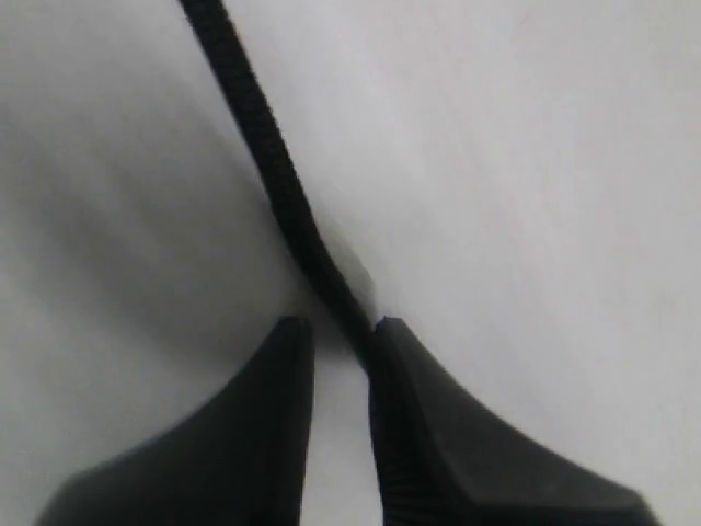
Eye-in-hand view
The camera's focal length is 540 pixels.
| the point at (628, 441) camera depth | 16.2 centimetres |
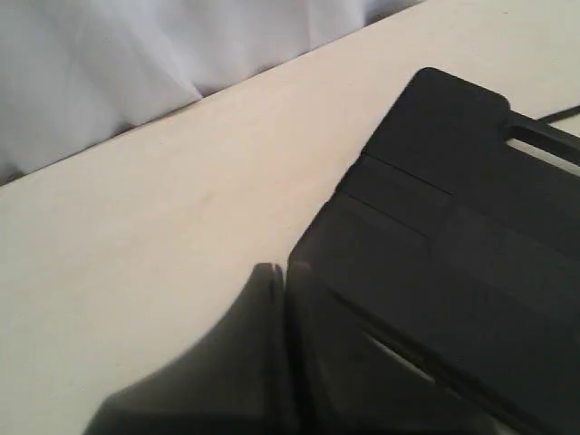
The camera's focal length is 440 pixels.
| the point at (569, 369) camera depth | 27.4 centimetres |
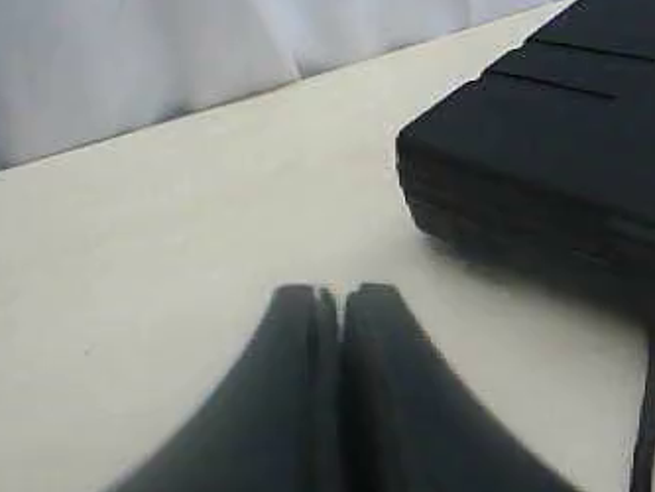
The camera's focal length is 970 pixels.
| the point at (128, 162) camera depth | 65.2 centimetres |
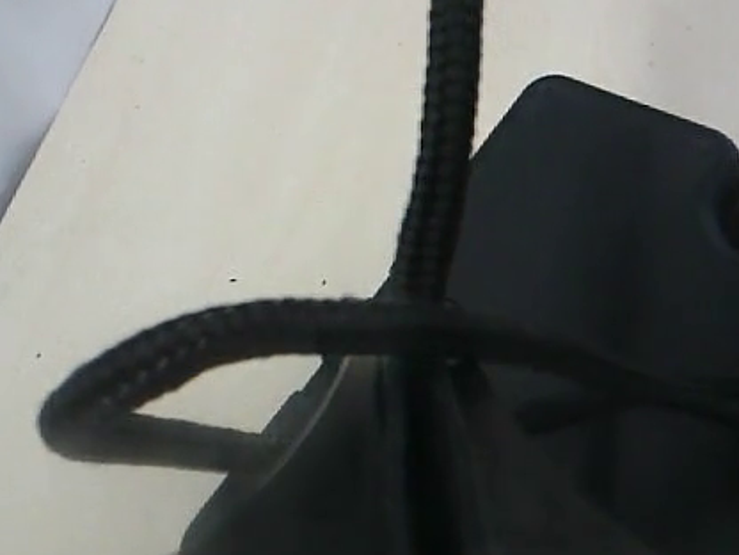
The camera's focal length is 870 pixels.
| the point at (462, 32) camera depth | 11.5 centimetres |
